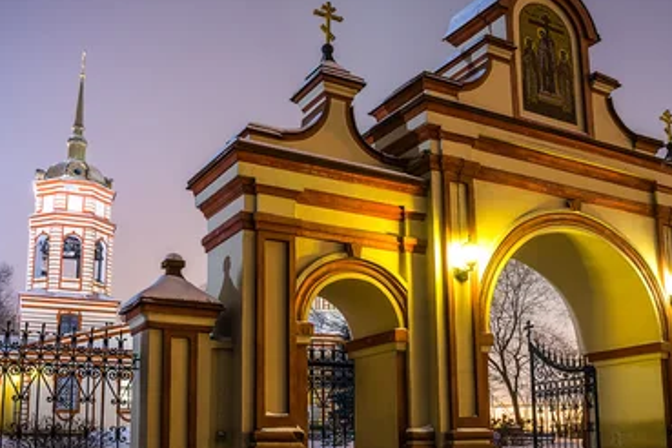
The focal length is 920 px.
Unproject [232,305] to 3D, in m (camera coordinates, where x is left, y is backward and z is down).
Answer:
(1.24, -11.19, 0.97)

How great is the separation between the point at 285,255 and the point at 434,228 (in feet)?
7.28

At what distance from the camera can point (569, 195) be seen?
1393 cm

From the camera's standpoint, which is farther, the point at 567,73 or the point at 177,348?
the point at 567,73

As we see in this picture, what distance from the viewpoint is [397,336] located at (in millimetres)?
11941

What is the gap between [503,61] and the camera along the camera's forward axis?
13.7 meters

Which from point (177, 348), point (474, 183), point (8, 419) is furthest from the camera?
point (8, 419)

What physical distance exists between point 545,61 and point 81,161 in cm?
3160

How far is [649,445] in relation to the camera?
14.4 m

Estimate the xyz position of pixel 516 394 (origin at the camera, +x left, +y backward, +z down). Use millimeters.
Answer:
(-6910, -35130, 6520)

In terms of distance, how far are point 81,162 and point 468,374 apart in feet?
107

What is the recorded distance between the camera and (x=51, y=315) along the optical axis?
38885mm

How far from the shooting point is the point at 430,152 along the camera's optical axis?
12435 millimetres

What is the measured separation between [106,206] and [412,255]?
1223 inches

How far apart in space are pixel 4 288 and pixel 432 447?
48.0 metres

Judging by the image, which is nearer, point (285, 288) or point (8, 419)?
point (285, 288)

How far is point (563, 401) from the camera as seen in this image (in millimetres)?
16558

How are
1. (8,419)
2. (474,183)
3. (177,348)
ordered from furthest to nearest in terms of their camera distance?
(8,419) > (474,183) > (177,348)

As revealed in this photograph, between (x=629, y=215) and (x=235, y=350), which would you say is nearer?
(x=235, y=350)

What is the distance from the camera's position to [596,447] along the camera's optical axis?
605 inches

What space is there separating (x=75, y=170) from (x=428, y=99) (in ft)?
102

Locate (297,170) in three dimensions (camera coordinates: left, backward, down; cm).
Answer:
(48, -1162, -68)

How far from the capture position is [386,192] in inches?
485
